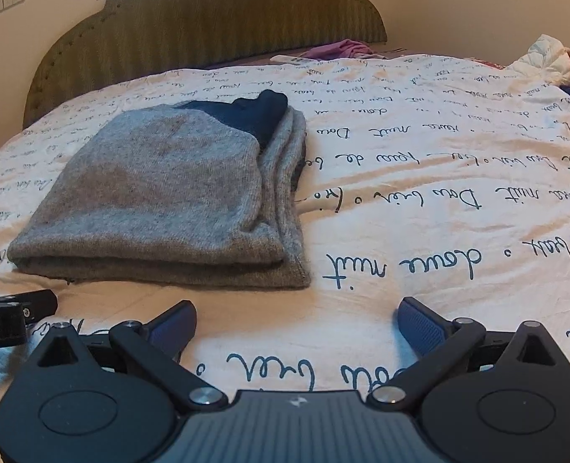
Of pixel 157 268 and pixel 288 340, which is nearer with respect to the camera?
pixel 288 340

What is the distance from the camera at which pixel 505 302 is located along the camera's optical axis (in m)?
0.12

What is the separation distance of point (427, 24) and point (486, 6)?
17.32 inches

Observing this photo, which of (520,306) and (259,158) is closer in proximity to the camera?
(520,306)

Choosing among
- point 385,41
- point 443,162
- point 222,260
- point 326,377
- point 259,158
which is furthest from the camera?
point 385,41

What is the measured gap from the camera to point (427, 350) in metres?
0.10

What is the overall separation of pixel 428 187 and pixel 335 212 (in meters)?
0.07

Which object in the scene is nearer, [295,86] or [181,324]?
[181,324]

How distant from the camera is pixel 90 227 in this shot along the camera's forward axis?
164 millimetres

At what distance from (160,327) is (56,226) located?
137 mm

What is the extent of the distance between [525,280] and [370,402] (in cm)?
13.2

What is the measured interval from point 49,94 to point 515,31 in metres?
2.25

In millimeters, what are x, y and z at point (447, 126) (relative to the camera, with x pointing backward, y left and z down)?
(-298, -178, -116)

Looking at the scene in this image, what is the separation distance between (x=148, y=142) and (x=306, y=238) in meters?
0.15

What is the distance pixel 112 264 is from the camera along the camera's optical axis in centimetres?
15.8

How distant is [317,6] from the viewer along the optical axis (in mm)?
1315

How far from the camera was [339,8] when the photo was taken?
1.41m

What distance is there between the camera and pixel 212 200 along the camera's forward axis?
18.4 centimetres

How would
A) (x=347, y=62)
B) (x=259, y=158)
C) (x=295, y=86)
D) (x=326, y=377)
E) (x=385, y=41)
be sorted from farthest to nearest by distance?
1. (x=385, y=41)
2. (x=347, y=62)
3. (x=295, y=86)
4. (x=259, y=158)
5. (x=326, y=377)

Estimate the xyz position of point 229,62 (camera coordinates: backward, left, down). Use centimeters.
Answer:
(-116.3, 23.8, -70.7)

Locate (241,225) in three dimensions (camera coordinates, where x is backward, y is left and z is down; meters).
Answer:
(-0.155, 0.022, -0.003)

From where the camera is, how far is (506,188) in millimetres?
198

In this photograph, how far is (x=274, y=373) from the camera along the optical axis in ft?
0.39
